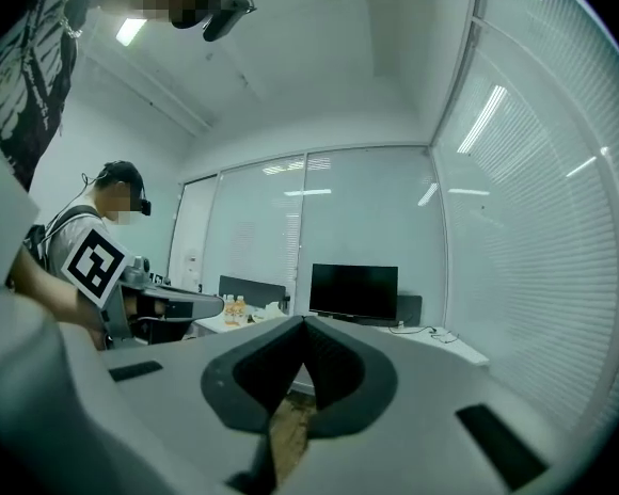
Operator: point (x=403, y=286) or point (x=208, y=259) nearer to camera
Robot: Point (x=403, y=286).
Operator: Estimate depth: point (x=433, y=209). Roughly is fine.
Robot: Point (x=433, y=209) sits about 4 feet away.
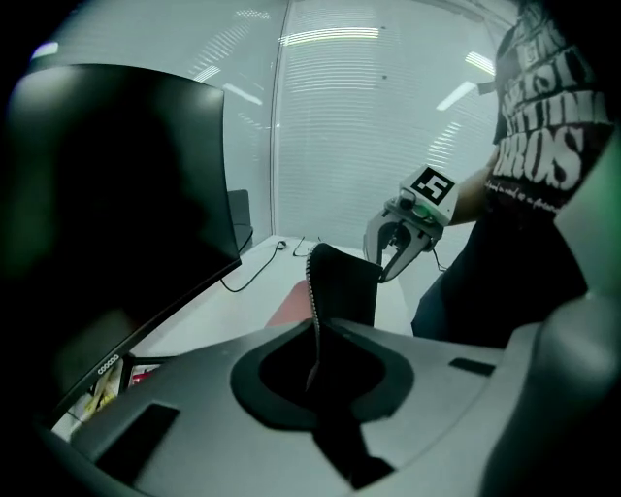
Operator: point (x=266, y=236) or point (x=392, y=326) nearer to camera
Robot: Point (x=392, y=326).
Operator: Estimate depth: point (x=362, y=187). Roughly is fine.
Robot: Point (x=362, y=187) sits about 2 feet away.
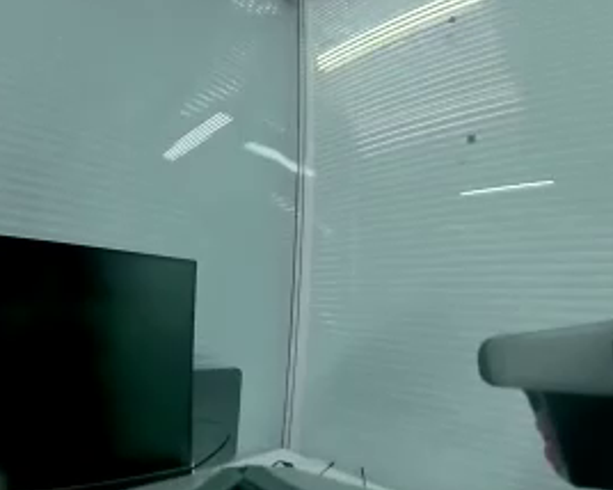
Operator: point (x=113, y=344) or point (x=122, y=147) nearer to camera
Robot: Point (x=113, y=344).
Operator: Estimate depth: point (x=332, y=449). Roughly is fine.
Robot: Point (x=332, y=449) sits about 3 feet away.
